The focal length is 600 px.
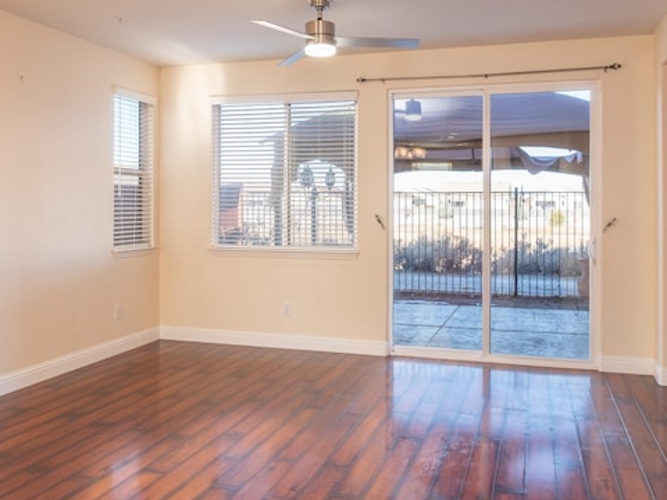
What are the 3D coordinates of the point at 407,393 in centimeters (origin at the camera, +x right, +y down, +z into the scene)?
(52, 101, 418)

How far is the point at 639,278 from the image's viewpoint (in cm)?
470

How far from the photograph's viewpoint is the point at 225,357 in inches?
208

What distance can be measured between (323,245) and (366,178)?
2.42ft

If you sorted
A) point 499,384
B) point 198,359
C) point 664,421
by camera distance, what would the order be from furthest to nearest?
point 198,359 > point 499,384 > point 664,421

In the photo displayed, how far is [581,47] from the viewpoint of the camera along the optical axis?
4804 mm

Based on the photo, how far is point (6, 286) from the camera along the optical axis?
4.27m

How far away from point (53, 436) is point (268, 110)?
347 cm

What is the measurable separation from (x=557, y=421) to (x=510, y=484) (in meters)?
1.01

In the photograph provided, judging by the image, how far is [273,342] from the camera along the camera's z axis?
18.7 ft

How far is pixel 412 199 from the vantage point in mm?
5367

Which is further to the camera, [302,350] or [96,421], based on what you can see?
[302,350]

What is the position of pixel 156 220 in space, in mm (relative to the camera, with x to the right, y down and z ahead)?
(-1750, -294, 5980)

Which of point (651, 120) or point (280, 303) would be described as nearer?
point (651, 120)

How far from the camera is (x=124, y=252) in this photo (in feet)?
18.0

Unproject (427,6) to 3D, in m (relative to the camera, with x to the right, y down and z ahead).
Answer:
(0.64, -1.65, 4.08)

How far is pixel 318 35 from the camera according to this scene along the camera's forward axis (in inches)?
154

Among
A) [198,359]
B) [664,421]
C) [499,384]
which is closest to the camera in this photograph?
[664,421]

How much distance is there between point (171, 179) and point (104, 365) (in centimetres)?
195

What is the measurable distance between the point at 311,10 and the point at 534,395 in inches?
122

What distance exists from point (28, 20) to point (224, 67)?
1785 mm

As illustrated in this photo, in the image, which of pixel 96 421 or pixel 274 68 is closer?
pixel 96 421

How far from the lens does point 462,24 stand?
446cm
